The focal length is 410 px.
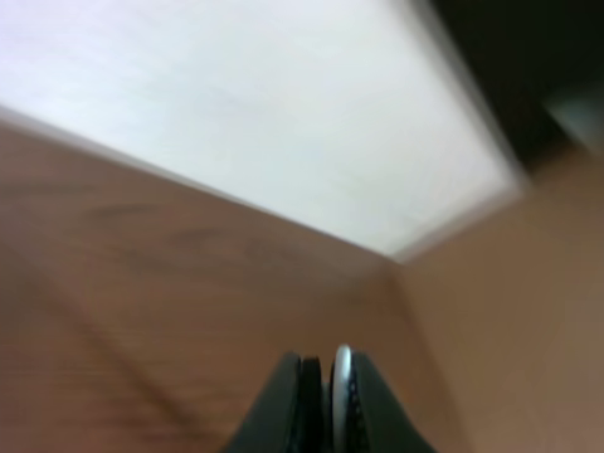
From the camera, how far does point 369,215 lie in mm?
827

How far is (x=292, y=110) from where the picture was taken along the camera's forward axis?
21.17 inches

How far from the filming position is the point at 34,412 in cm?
30.5

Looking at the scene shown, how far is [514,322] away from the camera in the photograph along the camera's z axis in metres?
0.869

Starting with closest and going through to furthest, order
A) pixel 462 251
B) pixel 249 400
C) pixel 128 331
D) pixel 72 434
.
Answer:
pixel 72 434 → pixel 128 331 → pixel 249 400 → pixel 462 251

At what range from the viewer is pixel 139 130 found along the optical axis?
1.636 feet

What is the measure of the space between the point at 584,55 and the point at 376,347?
60.2 centimetres

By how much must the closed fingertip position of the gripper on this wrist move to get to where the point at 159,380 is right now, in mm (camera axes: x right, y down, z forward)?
(-138, 111, 296)

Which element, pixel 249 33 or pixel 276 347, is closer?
pixel 249 33

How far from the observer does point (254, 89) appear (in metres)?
0.495

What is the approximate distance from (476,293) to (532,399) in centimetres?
24.6

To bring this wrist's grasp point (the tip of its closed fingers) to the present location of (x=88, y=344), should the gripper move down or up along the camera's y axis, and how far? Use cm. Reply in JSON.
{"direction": "down", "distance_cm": 6.7}

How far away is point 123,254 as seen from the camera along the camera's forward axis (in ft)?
1.426

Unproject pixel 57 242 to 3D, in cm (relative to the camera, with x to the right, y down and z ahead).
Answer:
(-22.3, 1.4, 38.5)

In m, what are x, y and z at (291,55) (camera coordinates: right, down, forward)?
(-0.011, -0.195, 0.468)

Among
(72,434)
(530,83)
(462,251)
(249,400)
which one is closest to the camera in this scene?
(72,434)

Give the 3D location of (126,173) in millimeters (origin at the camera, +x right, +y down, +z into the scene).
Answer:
(-208, -64, 498)

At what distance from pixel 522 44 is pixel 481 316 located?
23.51 inches

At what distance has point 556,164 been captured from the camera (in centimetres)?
89.0

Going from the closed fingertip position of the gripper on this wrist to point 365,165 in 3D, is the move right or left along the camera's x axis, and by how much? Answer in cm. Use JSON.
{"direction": "right", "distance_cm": 10.3}

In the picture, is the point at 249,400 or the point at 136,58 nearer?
the point at 136,58

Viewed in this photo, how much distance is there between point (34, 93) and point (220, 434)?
0.391 m

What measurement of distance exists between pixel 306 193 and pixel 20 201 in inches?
16.36

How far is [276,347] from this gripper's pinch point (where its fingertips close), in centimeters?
46.5

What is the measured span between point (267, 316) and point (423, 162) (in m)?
0.391

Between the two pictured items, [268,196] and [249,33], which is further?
[268,196]

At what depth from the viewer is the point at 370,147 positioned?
2.128 ft
